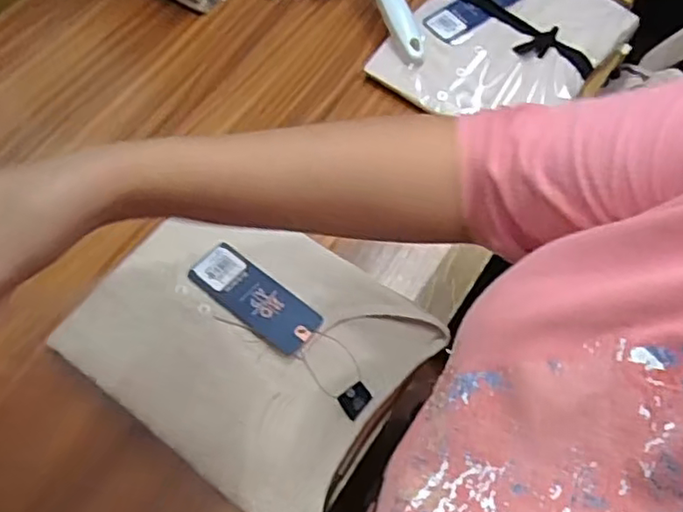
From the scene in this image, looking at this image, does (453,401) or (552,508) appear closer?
(552,508)

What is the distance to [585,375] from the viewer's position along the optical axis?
0.225 meters

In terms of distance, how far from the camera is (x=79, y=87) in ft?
2.344

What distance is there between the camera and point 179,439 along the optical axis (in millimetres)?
497

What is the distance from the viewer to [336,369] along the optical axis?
0.518 metres

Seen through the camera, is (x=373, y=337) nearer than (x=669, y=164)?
No

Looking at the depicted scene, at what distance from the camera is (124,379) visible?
512 millimetres

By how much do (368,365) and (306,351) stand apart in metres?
0.053

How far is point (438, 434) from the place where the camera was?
0.278 metres

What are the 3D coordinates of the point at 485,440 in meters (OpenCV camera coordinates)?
(0.059, 0.075, 0.258)

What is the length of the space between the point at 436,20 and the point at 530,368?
0.532 metres

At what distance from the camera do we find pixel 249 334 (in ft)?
1.751

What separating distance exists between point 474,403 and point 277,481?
0.270 m

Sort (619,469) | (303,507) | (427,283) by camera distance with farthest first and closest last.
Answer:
(427,283), (303,507), (619,469)

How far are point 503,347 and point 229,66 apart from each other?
1.795 feet

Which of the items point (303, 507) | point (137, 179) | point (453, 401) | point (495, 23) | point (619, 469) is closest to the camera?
point (619, 469)

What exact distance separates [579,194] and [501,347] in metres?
0.085

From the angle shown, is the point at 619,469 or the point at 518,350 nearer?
the point at 619,469

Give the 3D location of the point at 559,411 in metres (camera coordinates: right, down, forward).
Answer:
(0.081, 0.058, 0.233)

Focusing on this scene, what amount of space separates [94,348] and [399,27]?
434mm

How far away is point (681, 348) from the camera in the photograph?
19.6cm

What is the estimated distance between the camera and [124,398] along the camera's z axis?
0.508 m

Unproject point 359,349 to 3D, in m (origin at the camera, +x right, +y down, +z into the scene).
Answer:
(0.015, 0.078, 0.530)
